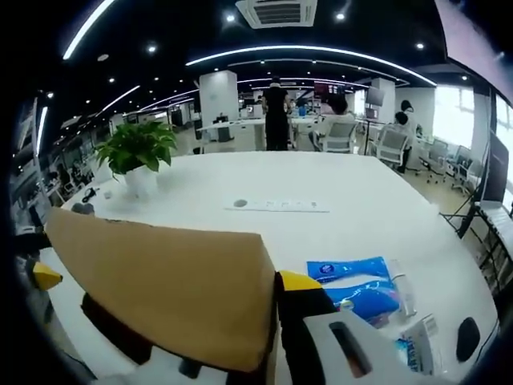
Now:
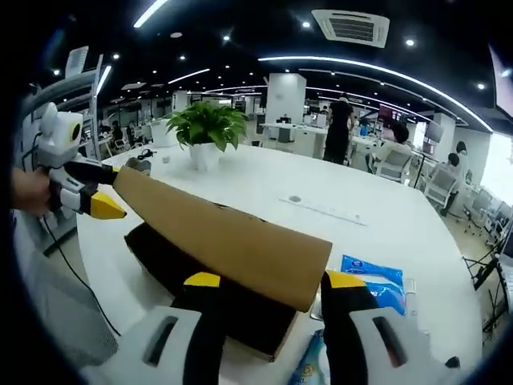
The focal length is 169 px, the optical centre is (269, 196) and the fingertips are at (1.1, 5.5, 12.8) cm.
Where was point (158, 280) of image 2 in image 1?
[121, 350]
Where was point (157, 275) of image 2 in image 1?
[119, 345]
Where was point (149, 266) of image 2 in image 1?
[109, 337]
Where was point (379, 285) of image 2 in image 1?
[359, 286]
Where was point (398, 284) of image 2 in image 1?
[383, 276]
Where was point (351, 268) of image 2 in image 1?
[321, 276]
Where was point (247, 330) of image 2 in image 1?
out of view
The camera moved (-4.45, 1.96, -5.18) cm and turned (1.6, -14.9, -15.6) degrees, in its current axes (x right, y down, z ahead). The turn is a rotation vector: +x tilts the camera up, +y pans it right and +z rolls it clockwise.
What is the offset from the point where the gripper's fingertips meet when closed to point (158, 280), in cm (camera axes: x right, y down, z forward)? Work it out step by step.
In image 1: (121, 350)
Lens distortion: too large to triangulate
Depth ~ 15.8 cm
Right of the camera ~ -13.9 cm
Down from the camera ~ 10.5 cm
Offset = (right, down, depth) - fingertips = (-13.9, 10.5, 15.8) - (1.1, 5.5, 12.8) = (-15.0, 5.0, 3.0) cm
Is that point where the fingertips would close? no
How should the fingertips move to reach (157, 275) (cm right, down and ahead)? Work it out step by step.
In image 1: (119, 345)
Lens distortion: too large to triangulate
Depth ~ 16.4 cm
Right of the camera ~ -14.4 cm
Down from the camera ~ 10.2 cm
Offset = (right, down, depth) - fingertips = (-14.4, 10.2, 16.4) - (1.1, 5.5, 12.8) = (-15.5, 4.7, 3.6) cm
Is that point where the fingertips would close? no
